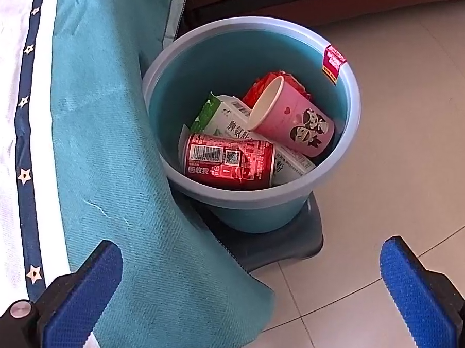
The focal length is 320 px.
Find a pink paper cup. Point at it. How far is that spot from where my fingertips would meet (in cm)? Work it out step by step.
Where the fingertips would meet: pixel (254, 241), depth ≈ 12.9 cm
Pink paper cup: pixel (292, 124), depth ≈ 34.1 cm
Forward = object depth − fingertip depth = 34.1 − 12.9 = 21.2 cm
Right of the fingertips ≈ 4.4 cm
Down from the fingertips ≈ -6.9 cm
Distance = √(forward² + right² + down²) = √(21.2² + 4.4² + (-6.9)²) = 22.7 cm
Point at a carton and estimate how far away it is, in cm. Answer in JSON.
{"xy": [228, 118], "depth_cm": 39.3}
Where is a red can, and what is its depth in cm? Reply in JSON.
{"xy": [230, 160], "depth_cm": 32.1}
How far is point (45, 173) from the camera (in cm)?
23.1
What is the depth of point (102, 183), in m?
0.22
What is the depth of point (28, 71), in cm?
28.7
